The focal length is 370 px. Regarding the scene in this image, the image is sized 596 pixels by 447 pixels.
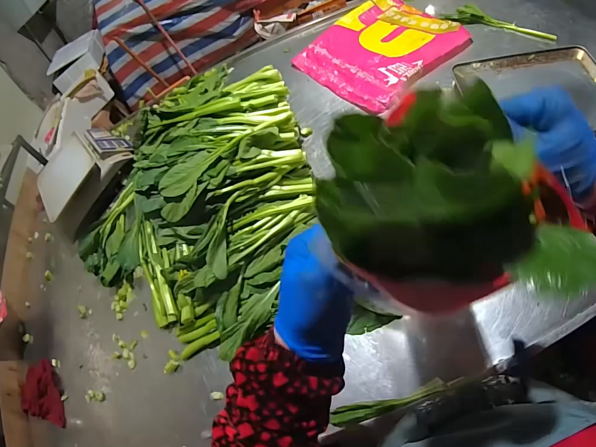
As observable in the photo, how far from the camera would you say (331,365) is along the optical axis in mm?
288

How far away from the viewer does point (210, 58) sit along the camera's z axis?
223.1 cm

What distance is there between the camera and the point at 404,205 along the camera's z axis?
134 millimetres

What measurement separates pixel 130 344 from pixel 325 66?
0.816 m

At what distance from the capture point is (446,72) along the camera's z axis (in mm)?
736

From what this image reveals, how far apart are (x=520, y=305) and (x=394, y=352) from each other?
0.217 metres

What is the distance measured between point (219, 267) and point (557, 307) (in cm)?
57.0

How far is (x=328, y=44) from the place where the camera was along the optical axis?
3.005 feet

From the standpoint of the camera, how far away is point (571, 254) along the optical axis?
0.410ft

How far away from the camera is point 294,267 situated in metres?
0.261

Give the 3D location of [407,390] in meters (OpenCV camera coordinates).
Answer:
(0.160, 0.270, 0.520)

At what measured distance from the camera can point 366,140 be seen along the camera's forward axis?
0.142 m

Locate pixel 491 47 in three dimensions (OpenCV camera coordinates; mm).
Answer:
(452, -426, 716)

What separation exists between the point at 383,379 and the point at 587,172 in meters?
0.457

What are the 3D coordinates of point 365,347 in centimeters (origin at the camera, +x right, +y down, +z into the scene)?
(10.2, 20.2, 56.5)

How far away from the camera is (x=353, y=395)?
0.541m
